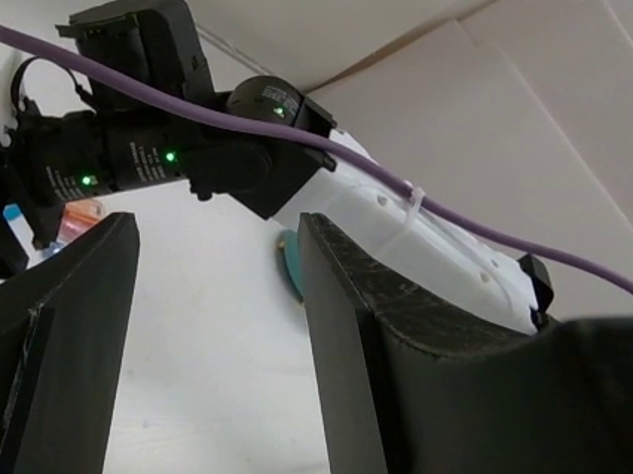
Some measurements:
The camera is 0.43 m above the table.
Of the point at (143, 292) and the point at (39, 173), the point at (39, 173) is higher.
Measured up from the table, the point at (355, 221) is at 0.29 m.
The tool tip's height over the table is 0.34 m.
